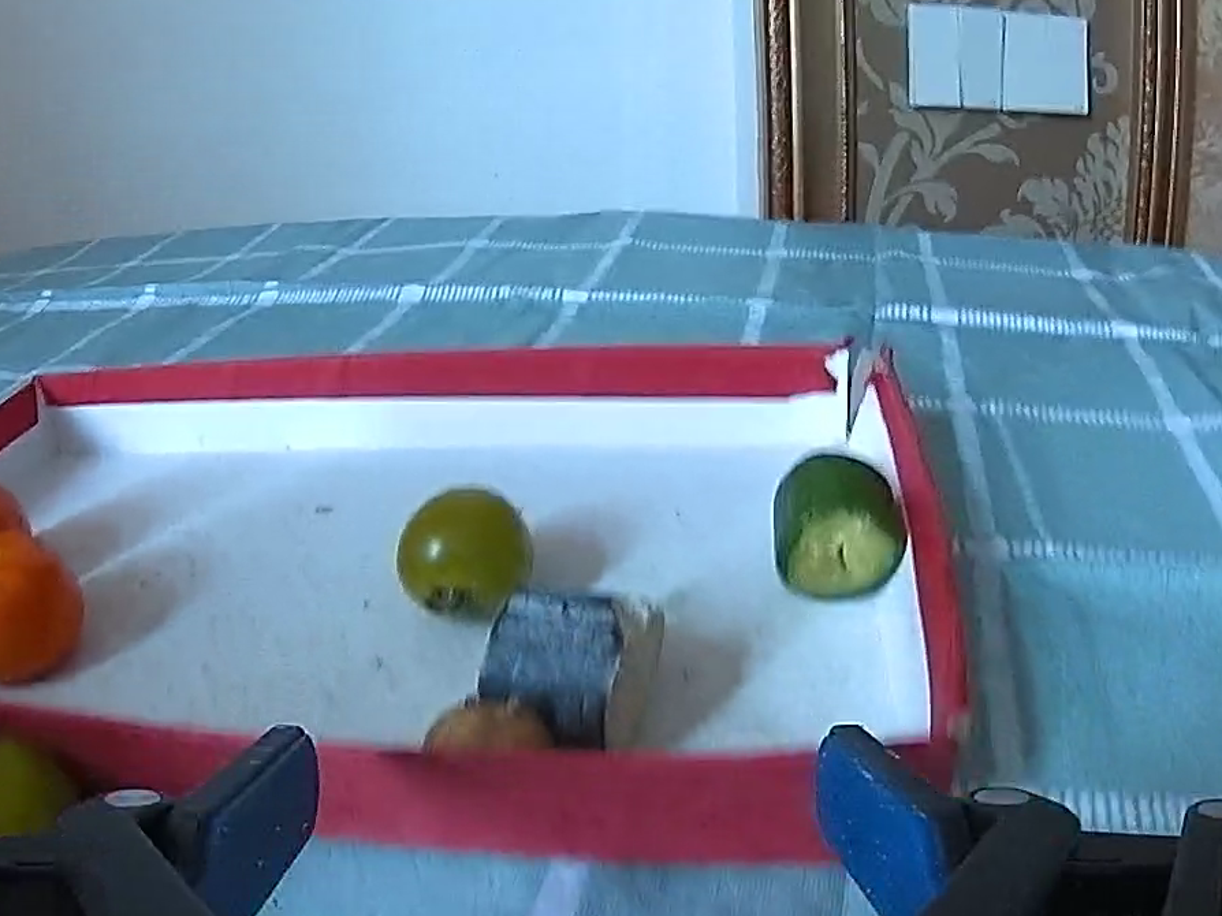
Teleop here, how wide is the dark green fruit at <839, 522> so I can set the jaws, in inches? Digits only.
1.3
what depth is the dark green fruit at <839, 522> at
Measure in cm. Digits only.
24.6
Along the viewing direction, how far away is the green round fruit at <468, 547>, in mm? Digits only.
251
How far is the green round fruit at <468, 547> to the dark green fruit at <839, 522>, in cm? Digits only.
9.2
